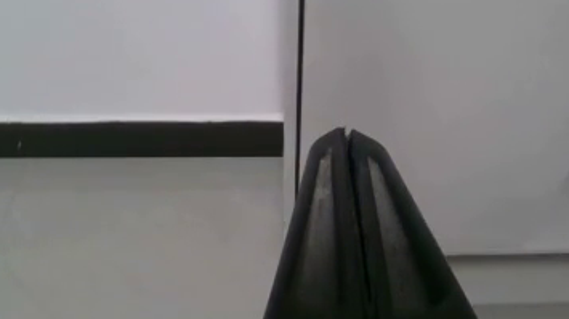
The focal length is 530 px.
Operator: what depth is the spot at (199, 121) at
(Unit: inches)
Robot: About 27.0 inches.
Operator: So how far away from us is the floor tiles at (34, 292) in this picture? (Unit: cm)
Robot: About 61.7 centimeters.
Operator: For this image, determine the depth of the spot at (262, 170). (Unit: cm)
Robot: About 71.5 centimeters.
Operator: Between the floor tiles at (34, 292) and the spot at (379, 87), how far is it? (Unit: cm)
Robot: About 49.3 centimeters.
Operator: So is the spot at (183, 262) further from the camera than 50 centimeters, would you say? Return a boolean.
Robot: True
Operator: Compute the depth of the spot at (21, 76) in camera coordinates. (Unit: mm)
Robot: About 635 millimeters.
